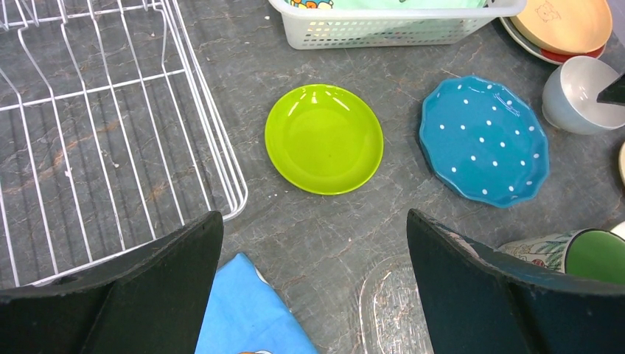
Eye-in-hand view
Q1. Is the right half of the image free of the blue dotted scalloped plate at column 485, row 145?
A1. no

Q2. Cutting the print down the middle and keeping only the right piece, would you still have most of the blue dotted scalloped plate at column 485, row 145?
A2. yes

